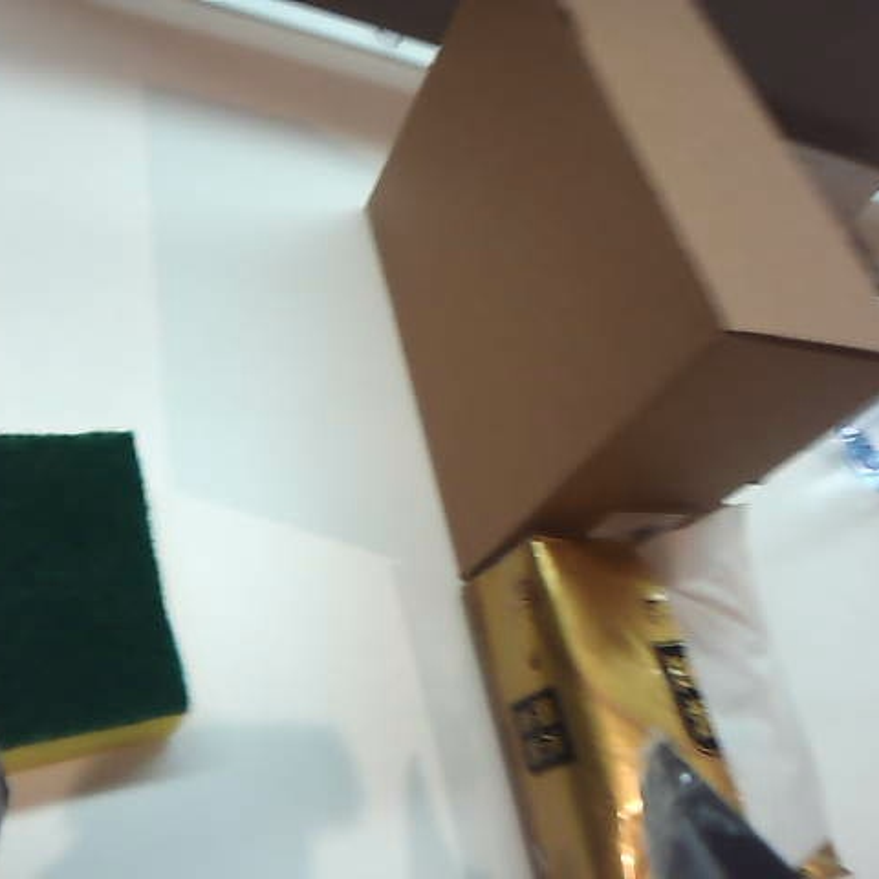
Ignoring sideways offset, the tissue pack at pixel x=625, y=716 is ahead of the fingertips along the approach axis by 14 centimetres.
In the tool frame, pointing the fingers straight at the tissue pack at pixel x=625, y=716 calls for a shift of 8 centimetres to the right and 14 centimetres down.
